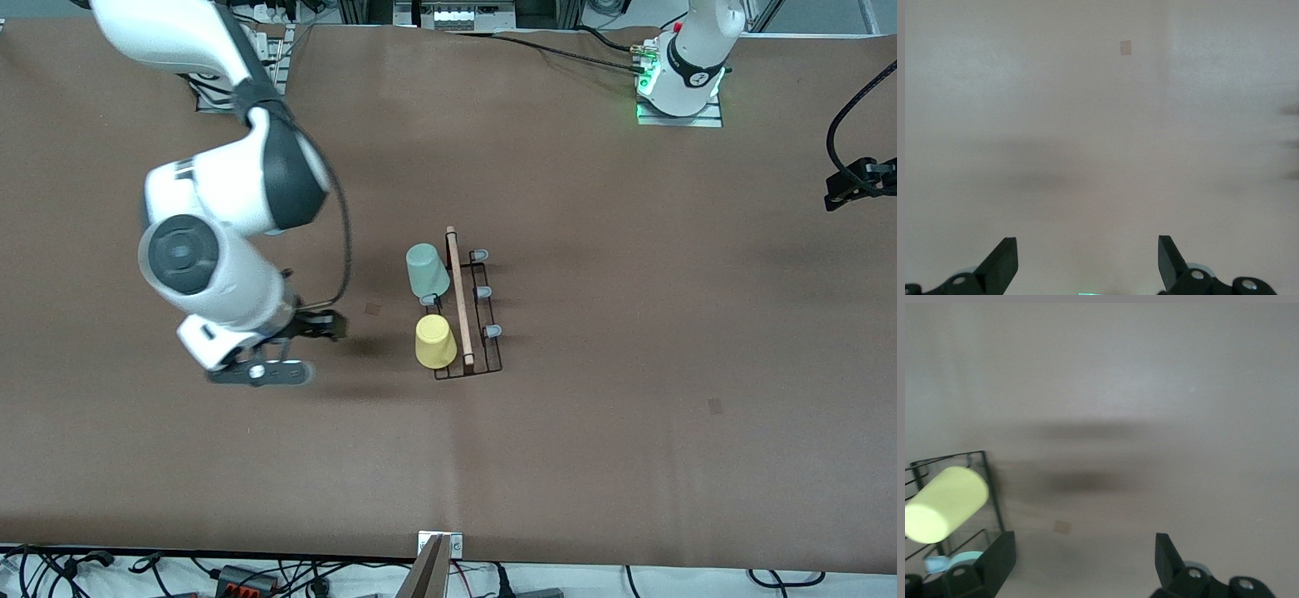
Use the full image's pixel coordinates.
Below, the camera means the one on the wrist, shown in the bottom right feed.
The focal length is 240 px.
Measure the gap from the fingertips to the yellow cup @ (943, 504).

Around 202 mm

